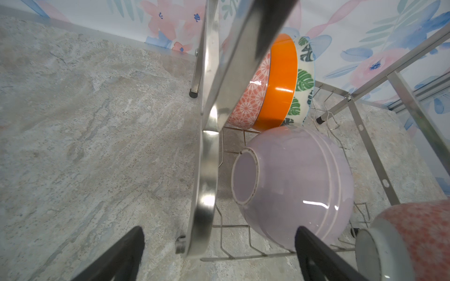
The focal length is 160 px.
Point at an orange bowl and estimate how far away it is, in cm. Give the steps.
Position in the image: (277, 102)
Opposite edges: (268, 81), (295, 88)
Size in the image = √((295 − 268)² + (88 − 81)²) = 28 px
True size ≈ 3.0 cm
Distance = focal length × true size ÷ size in the image = 160 × 3.0 ÷ 28 = 17.1 cm
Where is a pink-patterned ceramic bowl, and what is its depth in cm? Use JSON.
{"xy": [246, 112], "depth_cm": 17.5}
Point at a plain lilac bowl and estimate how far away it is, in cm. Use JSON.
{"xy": [293, 179], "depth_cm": 12.0}
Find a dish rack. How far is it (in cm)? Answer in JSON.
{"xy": [224, 71], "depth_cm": 6.1}
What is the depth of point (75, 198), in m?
0.183
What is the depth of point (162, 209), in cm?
20.7
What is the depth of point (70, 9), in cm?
27.9
